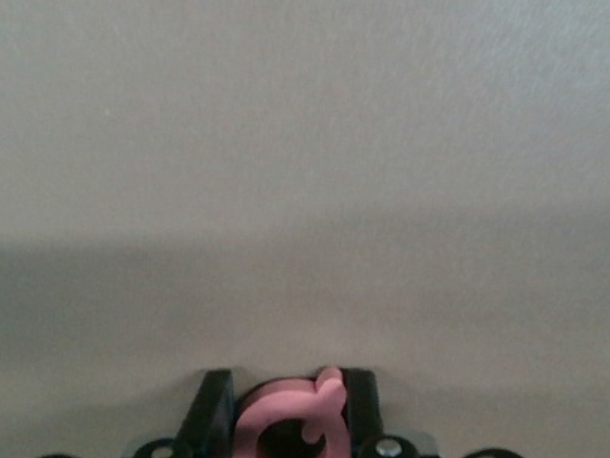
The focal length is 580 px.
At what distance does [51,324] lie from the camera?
16.7 cm

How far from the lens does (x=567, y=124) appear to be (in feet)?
0.506

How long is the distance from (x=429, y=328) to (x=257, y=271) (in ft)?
0.167

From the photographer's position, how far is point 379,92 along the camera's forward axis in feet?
0.507

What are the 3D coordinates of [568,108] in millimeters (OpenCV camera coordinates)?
(72, -33, 154)

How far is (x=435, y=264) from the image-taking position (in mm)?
161

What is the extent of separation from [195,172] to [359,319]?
0.061 meters

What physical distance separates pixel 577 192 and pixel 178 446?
0.120 m

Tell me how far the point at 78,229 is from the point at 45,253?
1.2 centimetres

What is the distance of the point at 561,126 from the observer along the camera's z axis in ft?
0.506

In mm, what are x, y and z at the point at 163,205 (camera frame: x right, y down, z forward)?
(-39, -7, 161)

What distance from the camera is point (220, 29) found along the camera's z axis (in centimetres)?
15.3

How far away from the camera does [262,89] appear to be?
0.156m

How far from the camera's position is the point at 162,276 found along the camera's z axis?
16.4cm

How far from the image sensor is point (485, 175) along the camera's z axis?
157mm

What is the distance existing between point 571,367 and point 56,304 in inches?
5.80

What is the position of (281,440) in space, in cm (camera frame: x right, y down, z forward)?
(-0.6, 6.0, 17.0)

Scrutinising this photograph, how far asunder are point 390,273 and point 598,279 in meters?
0.059
